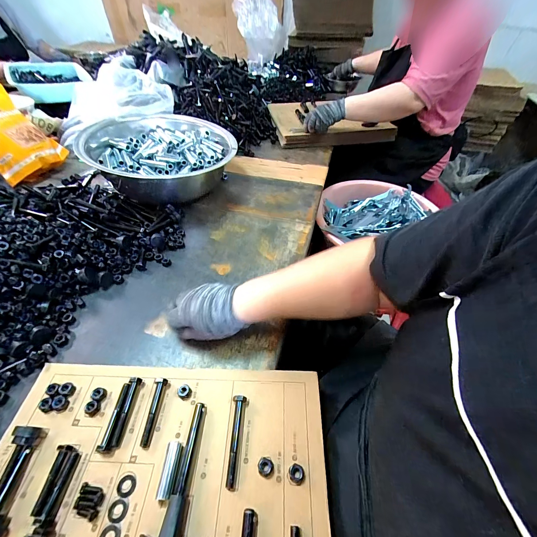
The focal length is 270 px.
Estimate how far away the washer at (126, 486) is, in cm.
28.8
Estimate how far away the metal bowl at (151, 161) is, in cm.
67.2
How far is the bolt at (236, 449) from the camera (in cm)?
31.3
